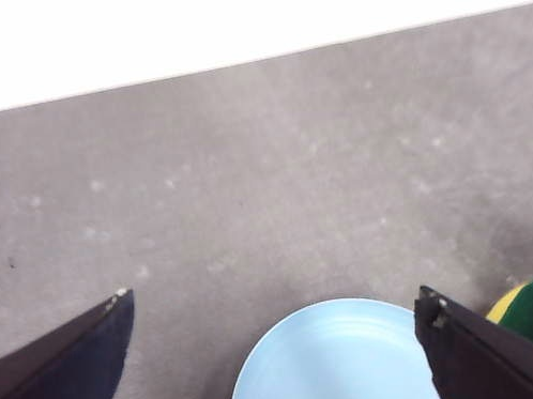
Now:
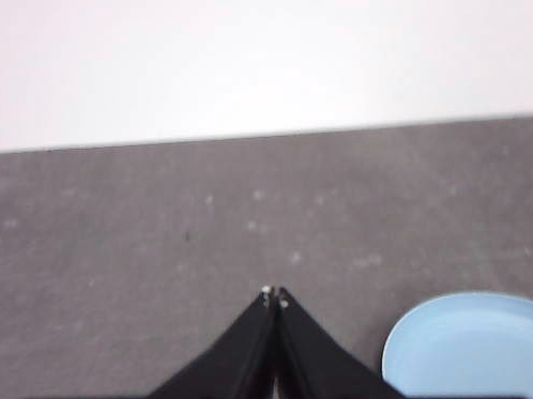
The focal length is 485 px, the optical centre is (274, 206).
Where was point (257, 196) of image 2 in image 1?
[95, 187]
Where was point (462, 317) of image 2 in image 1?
[316, 328]
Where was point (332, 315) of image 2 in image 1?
[183, 347]
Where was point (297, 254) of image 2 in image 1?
[144, 266]
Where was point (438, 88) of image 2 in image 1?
[295, 13]
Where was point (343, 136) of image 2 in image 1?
[196, 82]
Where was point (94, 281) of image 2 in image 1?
out of view
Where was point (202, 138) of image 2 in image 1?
[25, 104]
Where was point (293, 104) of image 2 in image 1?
[130, 51]
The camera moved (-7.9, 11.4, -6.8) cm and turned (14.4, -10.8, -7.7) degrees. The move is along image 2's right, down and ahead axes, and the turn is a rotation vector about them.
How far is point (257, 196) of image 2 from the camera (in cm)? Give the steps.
Match in image 1: (95, 187)
Lens distortion: small
Corrected for the turn = (95, 187) rotated by (-14.4, 10.8, 7.7) degrees = (187, 291)
Disparity in y = 291 - 196 = 95 px
Pixels from centre = 291 - 206 = 85 px
Depth = (focal length × move down - pixels from centre × move ahead) / disparity = (485 × 11.4 - 85 × (-6.8)) / 95 = (5529 - (-578)) / 95 = 6107 / 95 = 64.3 cm
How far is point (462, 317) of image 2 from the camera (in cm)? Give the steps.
Match in image 1: (316, 328)
Lens distortion: small
Corrected for the turn = (316, 328) rotated by (-14.4, 10.8, 7.7) degrees = (392, 489)
Disparity in y = 489 - 317 = 172 px
Pixels from centre = 489 - 206 = 283 px
Depth = (focal length × move down - pixels from centre × move ahead) / disparity = (485 × 11.4 - 283 × (-6.8)) / 172 = (5529 - (-1924.4)) / 172 = 7453.4 / 172 = 43.3 cm
